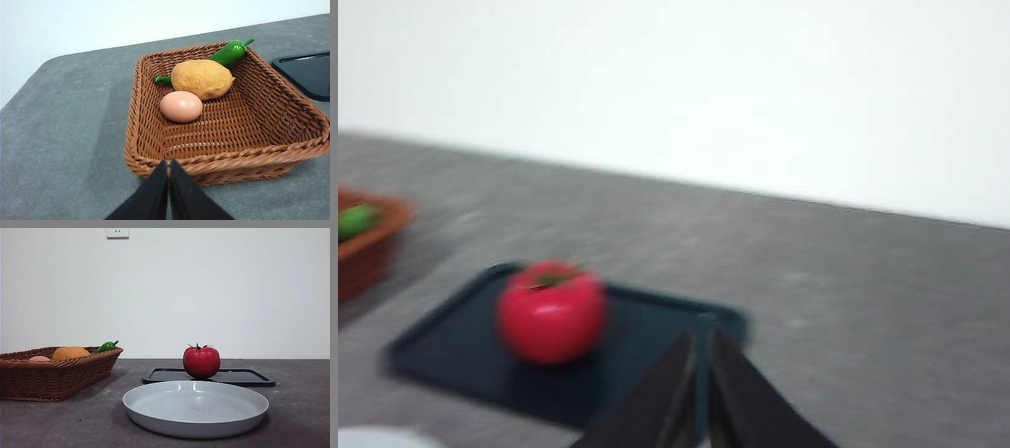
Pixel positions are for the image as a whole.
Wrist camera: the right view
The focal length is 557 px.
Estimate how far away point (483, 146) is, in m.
0.870
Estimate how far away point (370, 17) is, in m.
0.835
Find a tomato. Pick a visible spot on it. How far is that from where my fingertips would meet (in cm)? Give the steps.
Where the fingertips would meet: pixel (702, 348), depth ≈ 12.3 cm
Tomato: pixel (550, 311), depth ≈ 40.8 cm
Ahead = object depth − fingertip depth = 40.8 − 12.3 = 28.5 cm
Right of the fingertips ≈ -10.9 cm
Down from the fingertips ≈ 4.1 cm
Distance = √(ahead² + right² + down²) = √(28.5² + (-10.9)² + 4.1²) = 30.8 cm
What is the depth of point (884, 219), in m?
0.699
